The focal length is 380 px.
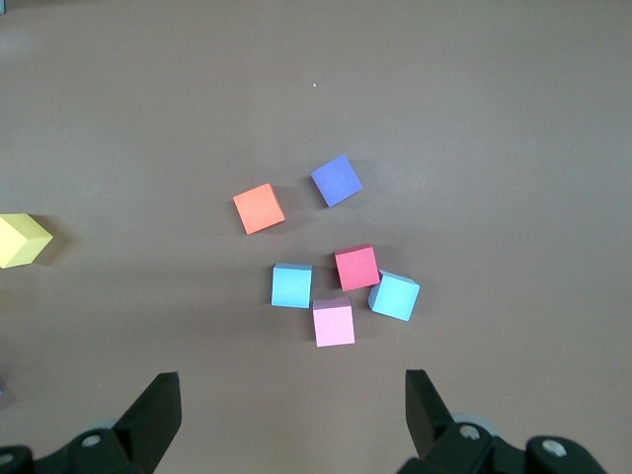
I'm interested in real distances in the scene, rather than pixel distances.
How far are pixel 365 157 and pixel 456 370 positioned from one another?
0.40m

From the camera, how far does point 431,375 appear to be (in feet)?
2.18

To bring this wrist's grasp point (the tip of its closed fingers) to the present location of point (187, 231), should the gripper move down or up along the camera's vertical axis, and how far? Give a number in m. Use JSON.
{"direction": "up", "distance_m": 0.072}

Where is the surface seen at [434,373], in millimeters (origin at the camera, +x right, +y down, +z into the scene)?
(203, 236, 665)

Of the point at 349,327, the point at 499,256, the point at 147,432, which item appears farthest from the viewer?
the point at 499,256

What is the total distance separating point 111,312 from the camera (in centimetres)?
66.1

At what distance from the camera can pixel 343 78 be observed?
62.3cm

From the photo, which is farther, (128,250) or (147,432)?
(128,250)

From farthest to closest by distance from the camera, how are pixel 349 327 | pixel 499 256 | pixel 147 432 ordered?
1. pixel 499 256
2. pixel 349 327
3. pixel 147 432

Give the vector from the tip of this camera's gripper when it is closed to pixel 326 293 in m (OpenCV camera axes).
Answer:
(0.024, 0.035, 0.495)

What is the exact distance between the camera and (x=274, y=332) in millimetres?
664

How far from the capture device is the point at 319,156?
0.64 metres

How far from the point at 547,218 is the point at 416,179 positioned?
232 millimetres

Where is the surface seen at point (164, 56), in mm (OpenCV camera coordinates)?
(-254, -300, 625)

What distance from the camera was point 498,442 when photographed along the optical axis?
103 millimetres

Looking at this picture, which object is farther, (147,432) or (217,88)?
(217,88)

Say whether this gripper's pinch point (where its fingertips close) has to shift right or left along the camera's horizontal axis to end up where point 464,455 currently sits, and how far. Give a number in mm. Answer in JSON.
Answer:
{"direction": "right", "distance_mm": 47}

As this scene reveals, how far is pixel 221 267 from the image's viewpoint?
655mm

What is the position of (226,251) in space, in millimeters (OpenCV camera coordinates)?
(-157, 22, 653)

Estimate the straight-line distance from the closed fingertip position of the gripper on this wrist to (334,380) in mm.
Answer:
541

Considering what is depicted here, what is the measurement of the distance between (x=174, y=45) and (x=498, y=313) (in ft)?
2.31

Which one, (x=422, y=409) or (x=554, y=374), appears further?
(x=554, y=374)

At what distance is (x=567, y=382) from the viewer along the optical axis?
0.66 m

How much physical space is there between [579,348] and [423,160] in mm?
424

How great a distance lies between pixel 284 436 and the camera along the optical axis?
2.225 feet

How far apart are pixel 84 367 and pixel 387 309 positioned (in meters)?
0.54

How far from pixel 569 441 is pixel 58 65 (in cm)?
80.3
